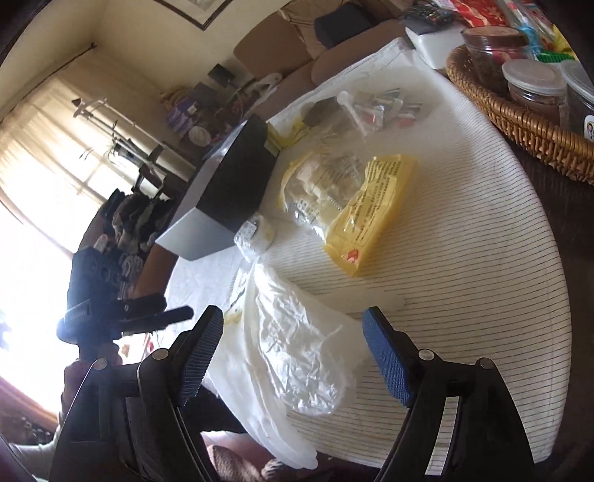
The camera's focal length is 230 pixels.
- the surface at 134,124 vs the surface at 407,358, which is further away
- The surface at 134,124
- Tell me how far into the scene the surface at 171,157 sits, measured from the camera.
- 157.9 cm
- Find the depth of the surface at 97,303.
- 13.1 cm
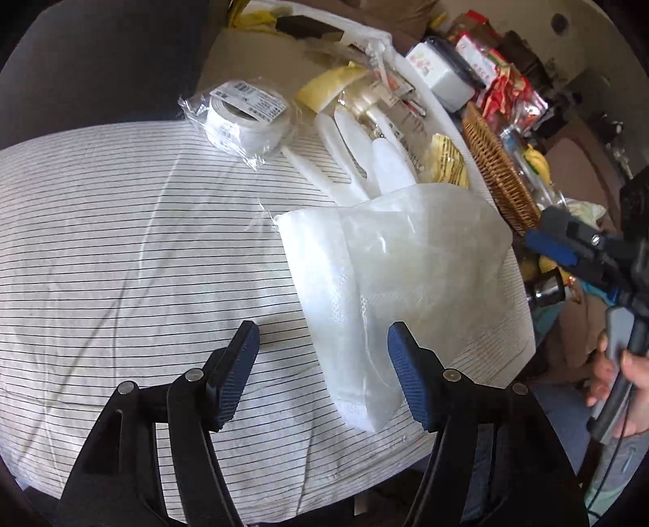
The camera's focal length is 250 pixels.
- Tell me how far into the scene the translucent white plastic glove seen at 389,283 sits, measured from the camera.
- 12.4 cm
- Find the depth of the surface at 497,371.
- 19.5 cm
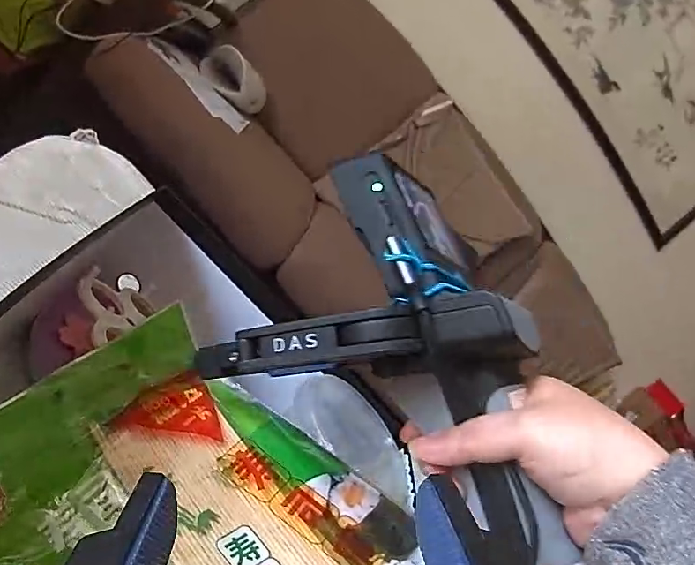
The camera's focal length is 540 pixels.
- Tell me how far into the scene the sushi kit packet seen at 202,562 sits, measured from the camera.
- 22.3 cm
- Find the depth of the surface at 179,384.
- 30.4 cm
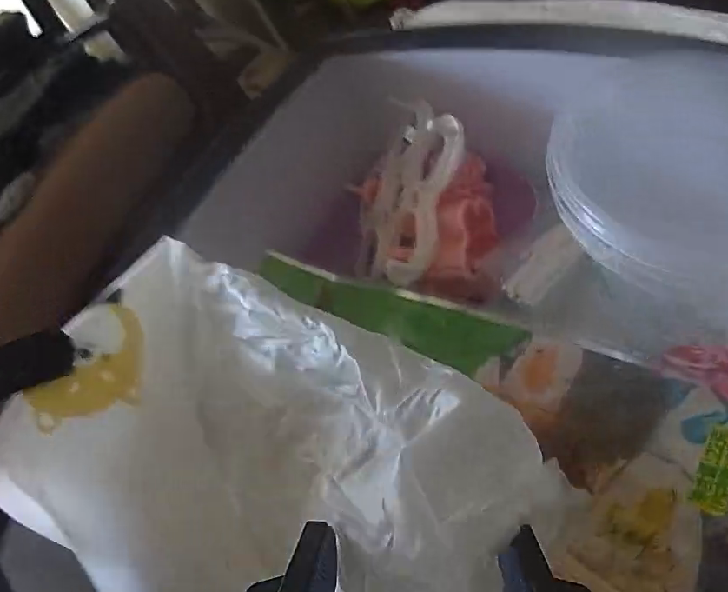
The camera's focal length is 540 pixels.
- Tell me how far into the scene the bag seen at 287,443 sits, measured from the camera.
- 16.0 cm
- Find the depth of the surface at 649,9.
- 34.3 cm
